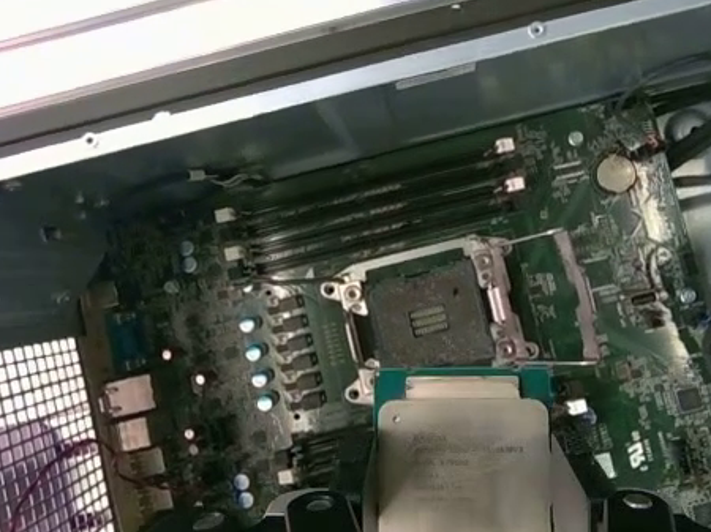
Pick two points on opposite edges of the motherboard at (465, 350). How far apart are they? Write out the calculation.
Physical size: about 30.3 cm
Endpoints: (108, 420), (702, 304)
Apparent size = sqrt((702 - 108)^2 + (420 - 304)^2) = 605 px
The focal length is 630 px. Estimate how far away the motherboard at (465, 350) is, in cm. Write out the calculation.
Depth = focal length * physical size / apparent size = 630 * 30.3 / 605 = 31.6 cm
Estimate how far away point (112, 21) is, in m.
0.370
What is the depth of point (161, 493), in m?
0.310
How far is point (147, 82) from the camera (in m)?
0.188
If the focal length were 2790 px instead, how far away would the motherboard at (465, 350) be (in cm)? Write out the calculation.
Depth = focal length * physical size / apparent size = 2790 * 30.3 / 605 = 139.7 cm
